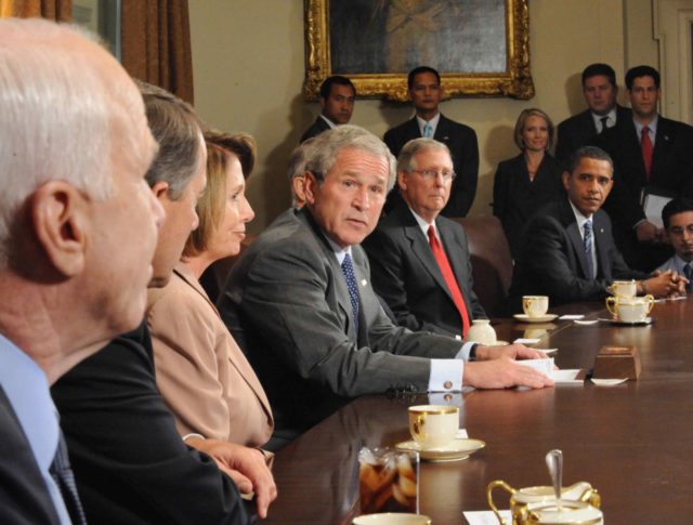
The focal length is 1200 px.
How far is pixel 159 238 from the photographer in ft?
6.90

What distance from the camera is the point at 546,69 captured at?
9.07m

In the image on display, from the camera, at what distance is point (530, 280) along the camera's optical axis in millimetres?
6152

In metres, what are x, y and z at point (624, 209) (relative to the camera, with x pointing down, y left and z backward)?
(-0.35, -1.83, -7.90)

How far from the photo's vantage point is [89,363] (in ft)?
5.41

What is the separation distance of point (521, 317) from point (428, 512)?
9.75 feet

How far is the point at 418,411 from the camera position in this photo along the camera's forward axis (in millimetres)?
2170

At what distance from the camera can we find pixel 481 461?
2092mm

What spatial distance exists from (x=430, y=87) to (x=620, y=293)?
12.8 ft

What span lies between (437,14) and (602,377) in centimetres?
642

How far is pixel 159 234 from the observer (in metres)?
2.08

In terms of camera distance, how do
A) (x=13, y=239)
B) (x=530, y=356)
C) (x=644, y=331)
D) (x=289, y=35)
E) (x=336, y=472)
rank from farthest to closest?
(x=289, y=35) → (x=644, y=331) → (x=530, y=356) → (x=336, y=472) → (x=13, y=239)

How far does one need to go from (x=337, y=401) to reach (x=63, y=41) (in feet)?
7.23

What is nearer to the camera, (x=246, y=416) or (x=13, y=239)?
(x=13, y=239)

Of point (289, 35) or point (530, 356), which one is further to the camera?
point (289, 35)

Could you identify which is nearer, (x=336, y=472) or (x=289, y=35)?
(x=336, y=472)

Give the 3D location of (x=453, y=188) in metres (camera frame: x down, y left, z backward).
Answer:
(-0.51, -0.74, -8.32)

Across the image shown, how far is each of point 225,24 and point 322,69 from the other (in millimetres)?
806

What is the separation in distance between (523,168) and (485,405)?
5.77 meters

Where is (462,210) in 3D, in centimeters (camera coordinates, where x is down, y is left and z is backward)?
(-35, -79, -821)

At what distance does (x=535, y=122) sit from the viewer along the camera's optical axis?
8383mm

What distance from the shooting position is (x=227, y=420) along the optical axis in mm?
2283

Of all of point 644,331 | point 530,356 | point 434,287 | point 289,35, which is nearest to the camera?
point 530,356
